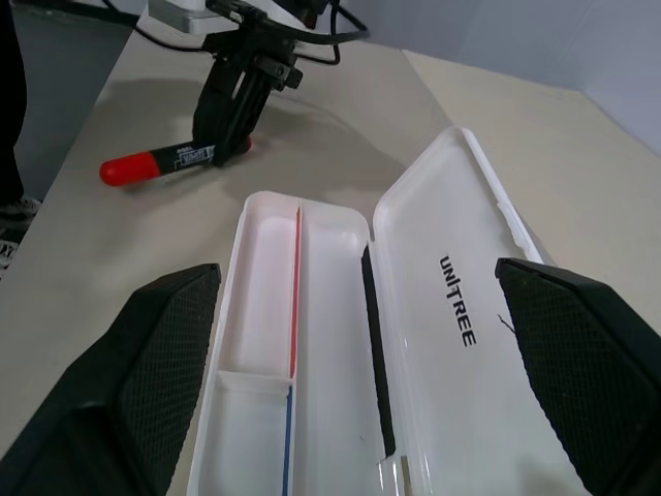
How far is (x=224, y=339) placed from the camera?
0.207 meters

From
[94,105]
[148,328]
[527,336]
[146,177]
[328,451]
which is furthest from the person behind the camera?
[94,105]

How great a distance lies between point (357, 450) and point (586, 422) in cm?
14.5

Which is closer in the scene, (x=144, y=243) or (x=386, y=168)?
(x=144, y=243)

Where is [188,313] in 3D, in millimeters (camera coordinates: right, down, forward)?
(-27, 13, 80)

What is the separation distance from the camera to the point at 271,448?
0.184 m

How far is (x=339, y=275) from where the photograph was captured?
26.7 centimetres

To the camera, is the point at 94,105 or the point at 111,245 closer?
the point at 111,245

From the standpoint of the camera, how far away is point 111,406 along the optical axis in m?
0.054

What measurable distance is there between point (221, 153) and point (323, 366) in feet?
0.539

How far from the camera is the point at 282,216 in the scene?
0.935 ft

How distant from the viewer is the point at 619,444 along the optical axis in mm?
61

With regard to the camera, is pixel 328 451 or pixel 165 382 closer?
pixel 165 382

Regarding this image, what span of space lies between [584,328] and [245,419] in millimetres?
157

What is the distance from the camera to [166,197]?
267 mm

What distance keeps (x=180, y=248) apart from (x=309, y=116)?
217 mm

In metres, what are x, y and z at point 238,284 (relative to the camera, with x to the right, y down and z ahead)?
(-0.049, 0.021, 0.232)

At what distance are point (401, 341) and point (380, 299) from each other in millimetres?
35

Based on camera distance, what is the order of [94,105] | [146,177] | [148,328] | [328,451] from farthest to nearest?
[94,105], [146,177], [328,451], [148,328]

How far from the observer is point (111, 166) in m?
0.234

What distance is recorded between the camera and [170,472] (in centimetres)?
7.0

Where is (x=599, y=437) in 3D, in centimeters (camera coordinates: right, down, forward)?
(4.5, 3.1, 6.5)

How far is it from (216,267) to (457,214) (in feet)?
0.483
